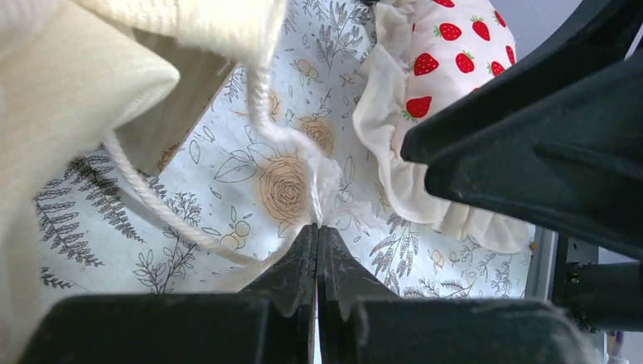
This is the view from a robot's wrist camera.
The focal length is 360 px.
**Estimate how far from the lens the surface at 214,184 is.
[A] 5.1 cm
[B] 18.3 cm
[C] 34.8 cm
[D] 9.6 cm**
B

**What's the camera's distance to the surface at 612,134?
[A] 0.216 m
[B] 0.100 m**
B

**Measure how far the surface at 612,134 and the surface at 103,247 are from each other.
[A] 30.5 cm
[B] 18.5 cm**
B

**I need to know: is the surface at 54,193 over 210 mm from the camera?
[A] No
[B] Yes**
A

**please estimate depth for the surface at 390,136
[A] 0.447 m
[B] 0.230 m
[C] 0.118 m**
B

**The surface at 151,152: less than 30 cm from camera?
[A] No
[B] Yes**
B

